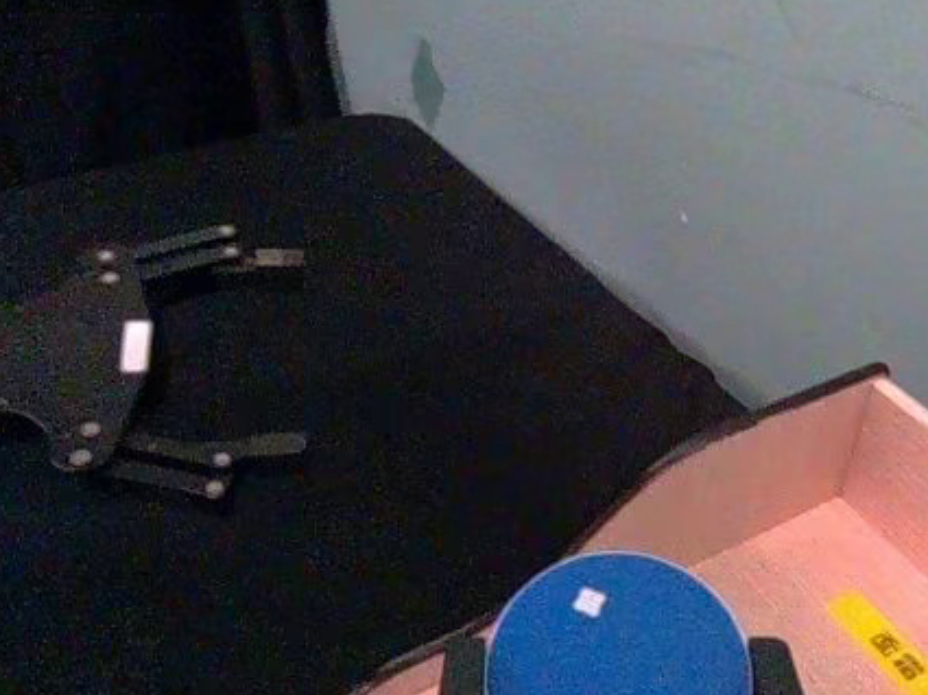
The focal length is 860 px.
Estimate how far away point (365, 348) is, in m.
0.511
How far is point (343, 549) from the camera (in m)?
0.396
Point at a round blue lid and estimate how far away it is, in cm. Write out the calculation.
Location: (619, 682)
Endpoints: (488, 681), (750, 681)
Apparent size = 750 - 488 = 262 px
Actual size ≈ 4.6 cm
Depth = focal length × actual size / apparent size = 860 × 4.6 / 262 = 15.1 cm
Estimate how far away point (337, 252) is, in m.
0.594
